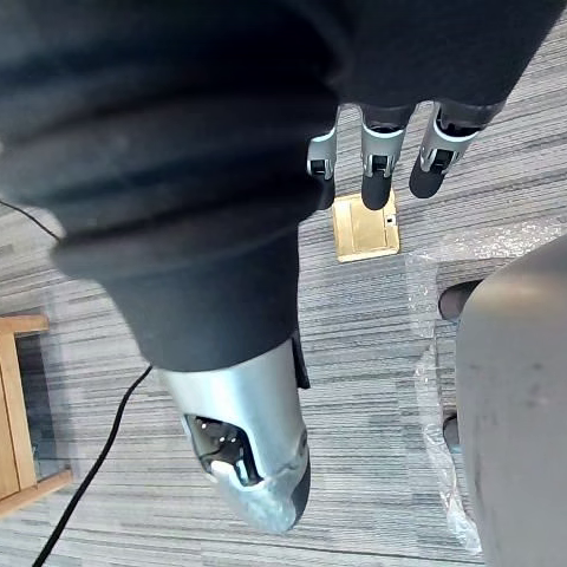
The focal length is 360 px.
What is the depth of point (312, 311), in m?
0.647
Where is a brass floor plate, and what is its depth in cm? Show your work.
Pixel: (366, 226)
Endpoints: (333, 230), (397, 223)
Span in pixels = √((397 - 333)² + (230 - 223)²) = 64 px
Real span ≈ 11.1 cm
Distance = focal length × real span / span in pixels = 360 × 11.1 / 64 = 62.4 cm
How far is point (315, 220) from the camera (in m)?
0.640
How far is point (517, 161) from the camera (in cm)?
54.7
